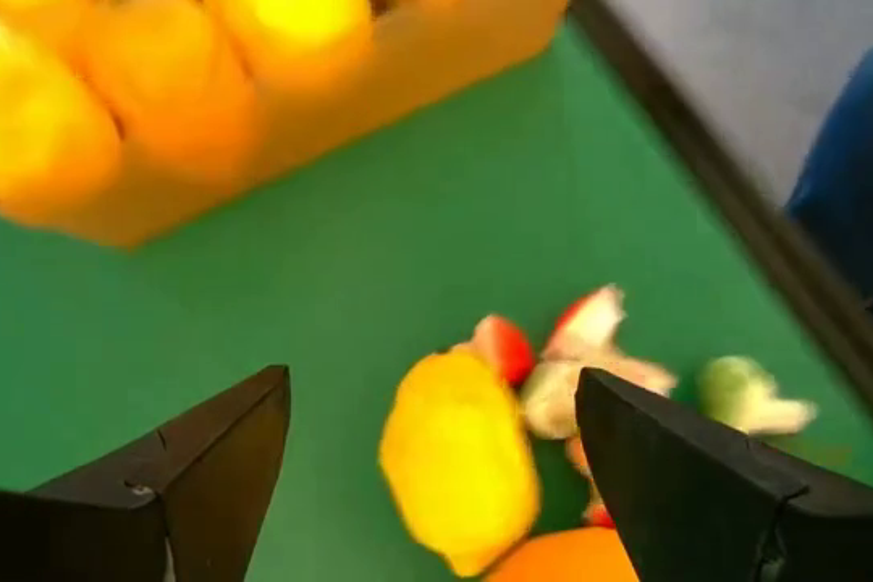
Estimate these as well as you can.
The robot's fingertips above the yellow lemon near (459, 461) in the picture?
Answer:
yes
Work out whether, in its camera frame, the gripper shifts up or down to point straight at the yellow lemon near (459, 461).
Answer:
down
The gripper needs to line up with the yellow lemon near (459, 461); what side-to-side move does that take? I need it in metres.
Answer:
0.010 to the right
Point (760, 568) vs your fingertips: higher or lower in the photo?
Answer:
lower
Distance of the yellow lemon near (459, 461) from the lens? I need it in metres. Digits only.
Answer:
0.156
